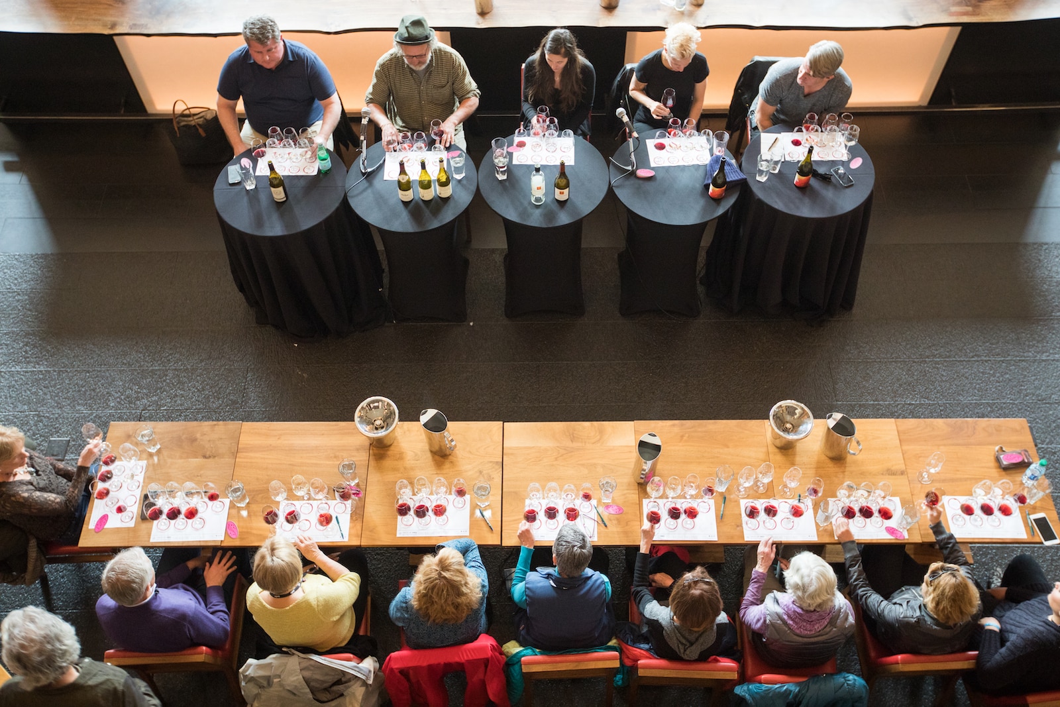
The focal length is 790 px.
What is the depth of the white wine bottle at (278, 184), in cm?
435.9
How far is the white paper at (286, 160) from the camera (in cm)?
460.5
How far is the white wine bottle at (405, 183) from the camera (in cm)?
438.3
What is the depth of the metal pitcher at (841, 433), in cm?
364.3
